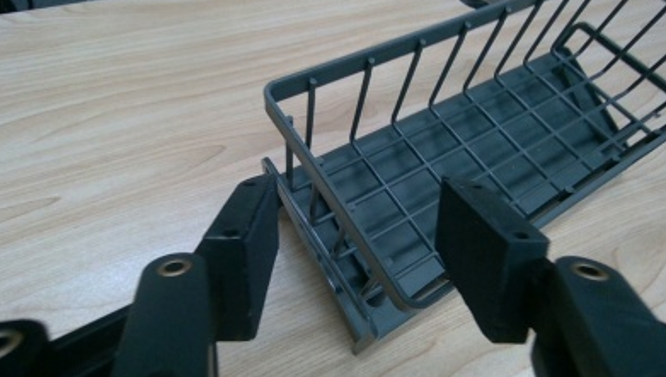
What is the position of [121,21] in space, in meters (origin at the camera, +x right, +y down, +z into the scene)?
(-0.167, -0.132, 0.284)

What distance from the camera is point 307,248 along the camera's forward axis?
0.682 feet

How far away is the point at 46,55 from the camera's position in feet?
0.850

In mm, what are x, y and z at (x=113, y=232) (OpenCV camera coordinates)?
(-123, 25, 204)

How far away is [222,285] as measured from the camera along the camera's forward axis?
75 mm

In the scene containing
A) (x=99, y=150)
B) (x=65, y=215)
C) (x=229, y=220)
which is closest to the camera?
(x=229, y=220)

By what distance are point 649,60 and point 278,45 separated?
32.8 cm

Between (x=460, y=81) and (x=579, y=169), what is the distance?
0.365ft

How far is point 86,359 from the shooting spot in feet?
0.197

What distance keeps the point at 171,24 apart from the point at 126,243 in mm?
182

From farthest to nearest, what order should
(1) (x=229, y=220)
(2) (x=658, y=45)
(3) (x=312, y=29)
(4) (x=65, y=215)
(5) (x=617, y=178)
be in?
(2) (x=658, y=45) → (3) (x=312, y=29) → (5) (x=617, y=178) → (4) (x=65, y=215) → (1) (x=229, y=220)

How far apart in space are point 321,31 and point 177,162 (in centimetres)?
16.1

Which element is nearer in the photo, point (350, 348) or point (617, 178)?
point (350, 348)

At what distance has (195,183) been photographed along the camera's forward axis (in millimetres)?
224

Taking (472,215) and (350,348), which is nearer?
(472,215)

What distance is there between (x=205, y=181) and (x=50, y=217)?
87 millimetres

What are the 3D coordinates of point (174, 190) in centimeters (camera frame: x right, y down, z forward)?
(-9.6, 0.1, 22.0)

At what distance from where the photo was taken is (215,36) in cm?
28.7

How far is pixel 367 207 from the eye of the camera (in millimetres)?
195

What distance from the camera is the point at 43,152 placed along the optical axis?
8.74 inches

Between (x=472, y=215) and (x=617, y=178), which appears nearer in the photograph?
(x=472, y=215)

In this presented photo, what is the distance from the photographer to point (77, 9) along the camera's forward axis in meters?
0.285

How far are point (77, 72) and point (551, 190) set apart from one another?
0.319m
